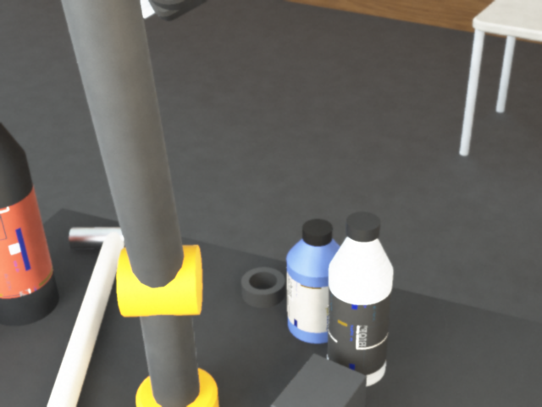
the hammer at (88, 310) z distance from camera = 79 cm
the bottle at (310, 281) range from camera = 73 cm
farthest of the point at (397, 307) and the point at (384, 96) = the point at (384, 96)
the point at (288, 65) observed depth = 317 cm
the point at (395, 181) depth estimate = 234 cm
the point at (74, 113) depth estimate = 283 cm
